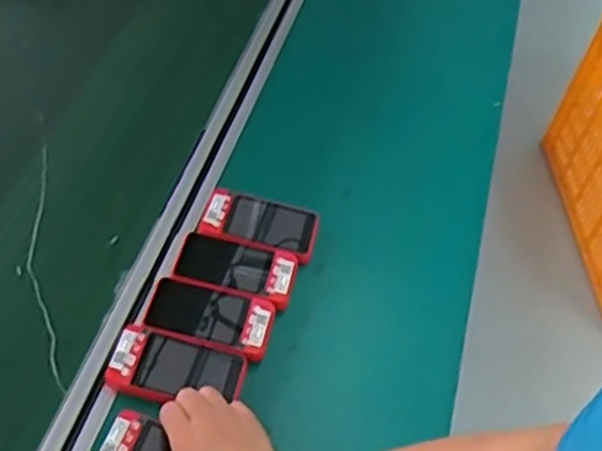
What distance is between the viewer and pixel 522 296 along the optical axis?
193.1cm

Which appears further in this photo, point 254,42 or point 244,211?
point 254,42

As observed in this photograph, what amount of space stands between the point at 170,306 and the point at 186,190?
15.7 cm

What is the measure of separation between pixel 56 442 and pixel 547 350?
1.61 meters

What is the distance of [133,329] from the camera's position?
69.6 cm

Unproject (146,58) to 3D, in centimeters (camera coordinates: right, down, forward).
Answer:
(-20.3, -21.9, 97.7)

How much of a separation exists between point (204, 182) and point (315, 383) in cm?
26.3

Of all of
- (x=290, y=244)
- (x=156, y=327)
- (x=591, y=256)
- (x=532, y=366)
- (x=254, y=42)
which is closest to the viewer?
(x=156, y=327)

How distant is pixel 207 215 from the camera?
79.2 centimetres

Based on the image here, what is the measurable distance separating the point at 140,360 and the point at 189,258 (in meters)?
0.13

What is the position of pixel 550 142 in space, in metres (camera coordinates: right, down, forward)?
(0.647, -0.216, 1.988)

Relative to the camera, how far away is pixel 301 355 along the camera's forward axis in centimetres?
71.5

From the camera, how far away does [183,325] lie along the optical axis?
0.71 m

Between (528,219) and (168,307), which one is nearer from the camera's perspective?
(168,307)

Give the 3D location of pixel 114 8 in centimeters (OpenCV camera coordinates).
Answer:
(-24.1, -28.1, 96.0)

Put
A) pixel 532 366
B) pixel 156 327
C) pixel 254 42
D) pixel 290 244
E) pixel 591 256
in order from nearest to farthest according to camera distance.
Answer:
1. pixel 156 327
2. pixel 290 244
3. pixel 254 42
4. pixel 591 256
5. pixel 532 366

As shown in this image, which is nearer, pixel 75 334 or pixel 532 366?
pixel 75 334

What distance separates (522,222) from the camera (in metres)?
1.93

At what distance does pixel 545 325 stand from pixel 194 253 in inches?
55.57

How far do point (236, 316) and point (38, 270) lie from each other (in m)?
0.20

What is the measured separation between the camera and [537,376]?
6.648ft

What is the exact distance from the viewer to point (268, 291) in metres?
0.74

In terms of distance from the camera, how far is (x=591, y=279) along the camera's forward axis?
69.89 inches
